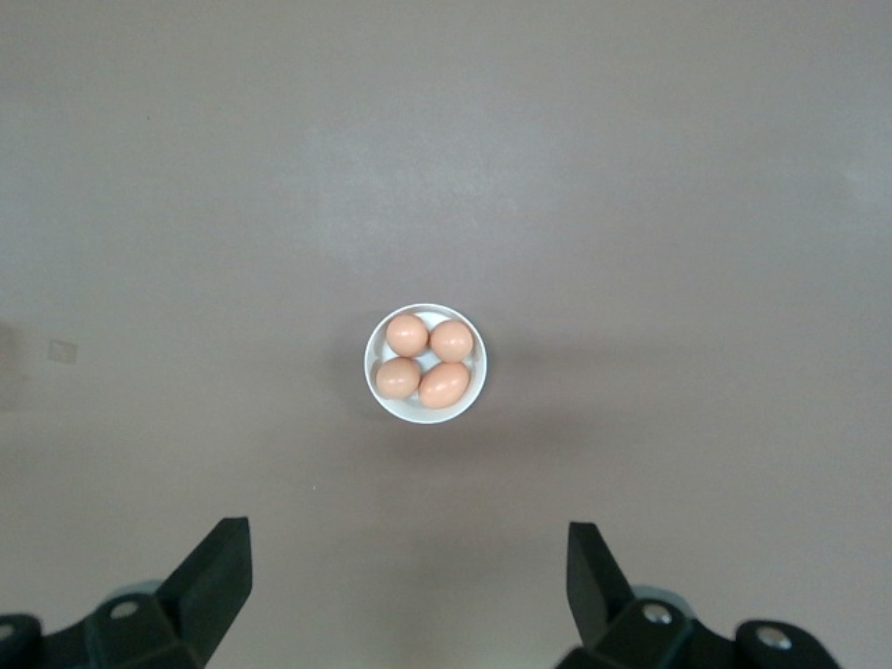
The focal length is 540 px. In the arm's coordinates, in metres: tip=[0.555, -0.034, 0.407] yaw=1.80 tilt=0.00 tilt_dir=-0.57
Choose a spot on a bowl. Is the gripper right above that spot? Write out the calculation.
Bowl: at (410, 410)
Where the gripper would land: (435, 354)
Error right in the picture ≈ -0.026 m
Error up in the picture ≈ -0.058 m
Picture right, in the arm's axes = (cos(yaw), sin(yaw)) = (cos(1.80), sin(1.80)) = (-0.227, 0.974)
Picture up, in the arm's axes = (-sin(yaw), cos(yaw)) = (-0.974, -0.227)
Move = error right · picture right + error up · picture up = -0.026 · (-0.227, 0.974) + (-0.058) · (-0.974, -0.227) = (0.062, -0.012) m
Target = tip + move = (0.555, -0.034) + (0.062, -0.012) = (0.617, -0.046) m
Distance to move = √(0.062² + (-0.012)²) = 0.063 m
Lined up (within 0.02 m)? 0.063 ≥ 0.02, so no
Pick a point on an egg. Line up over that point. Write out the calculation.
Egg: at (443, 383)
Where the gripper would land: (435, 354)
Error right in the picture ≈ 0.008 m
Error up in the picture ≈ -0.030 m
Picture right, in the arm's axes = (cos(yaw), sin(yaw)) = (cos(1.80), sin(1.80)) = (-0.227, 0.974)
Picture up, in the arm's axes = (-sin(yaw), cos(yaw)) = (-0.974, -0.227)
Move = error right · picture right + error up · picture up = 0.008 · (-0.227, 0.974) + (-0.030) · (-0.974, -0.227) = (0.027, 0.015) m
Target = tip + move = (0.555, -0.034) + (0.027, 0.015) = (0.582, -0.019) m
Distance to move = √(0.027² + 0.015²) = 0.031 m
Lined up already (within 0.02 m)? 0.031 ≥ 0.02, so no
